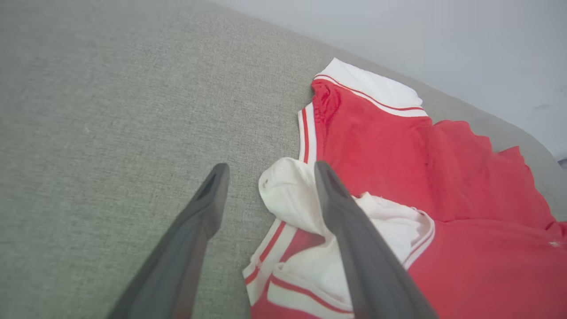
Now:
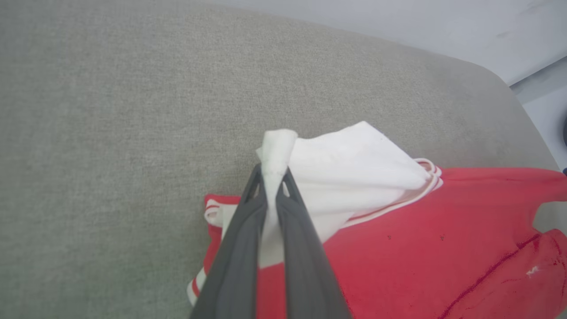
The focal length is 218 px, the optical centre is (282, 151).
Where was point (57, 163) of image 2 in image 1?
[184, 89]
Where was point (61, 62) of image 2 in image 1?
[194, 35]
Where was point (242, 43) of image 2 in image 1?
[316, 55]
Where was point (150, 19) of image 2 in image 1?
[254, 27]
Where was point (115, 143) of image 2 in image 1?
[224, 89]
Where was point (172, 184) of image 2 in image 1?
[259, 125]
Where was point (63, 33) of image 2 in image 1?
[197, 20]
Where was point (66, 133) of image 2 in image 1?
[193, 74]
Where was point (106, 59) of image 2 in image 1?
[224, 41]
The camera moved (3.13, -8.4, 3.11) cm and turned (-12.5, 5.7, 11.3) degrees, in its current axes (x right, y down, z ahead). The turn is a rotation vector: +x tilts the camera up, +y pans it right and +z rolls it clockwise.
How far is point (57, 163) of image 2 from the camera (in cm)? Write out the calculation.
Same point in image 1: (184, 89)
Lens distortion: too large to triangulate
Depth ≈ 14.1 cm
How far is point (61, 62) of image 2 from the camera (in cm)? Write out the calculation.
Same point in image 1: (194, 35)
Lens distortion: too large to triangulate
Depth ≈ 17.2 cm
